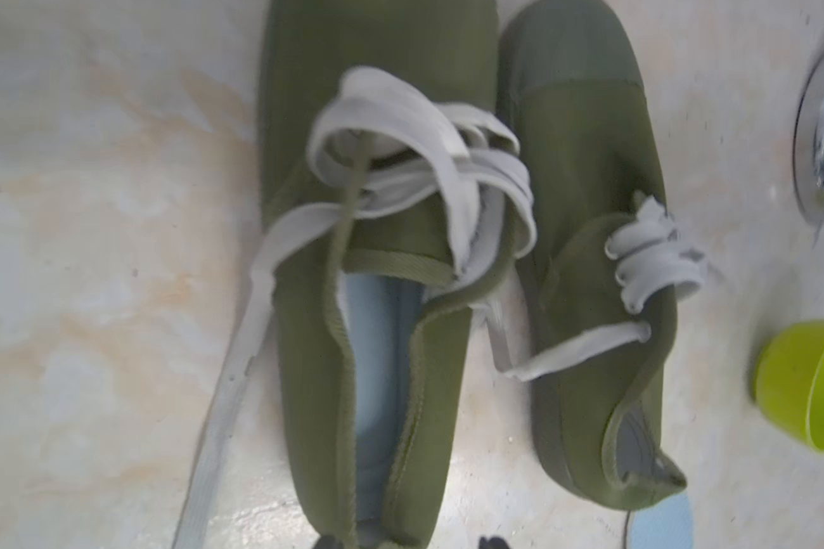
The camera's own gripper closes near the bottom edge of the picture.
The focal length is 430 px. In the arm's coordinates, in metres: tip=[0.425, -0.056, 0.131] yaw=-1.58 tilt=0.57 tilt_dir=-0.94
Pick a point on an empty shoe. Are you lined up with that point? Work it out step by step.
Empty shoe: pixel (585, 171)
Going straight down, the gripper lands at: (312, 431)
Offset right in the image ≈ 0.138 m
Offset up in the image ≈ 0.092 m
Image right, in the arm's axes = (cos(yaw), sin(yaw)) = (cos(-1.58), sin(-1.58)) = (-0.009, -1.000)
Image up, in the arm's axes = (-sin(yaw), cos(yaw)) = (1.000, -0.009)
Move = offset right × image right + offset up × image up = 0.138 × (-0.009, -1.000) + 0.092 × (1.000, -0.009) = (0.091, -0.139) m
Goal = tip + move = (0.425, -0.056) + (0.091, -0.139) = (0.516, -0.195) m
Distance to move = √(0.091² + (-0.139)²) = 0.166 m
Lined up (within 0.02 m)? 0.166 ≥ 0.02, so no
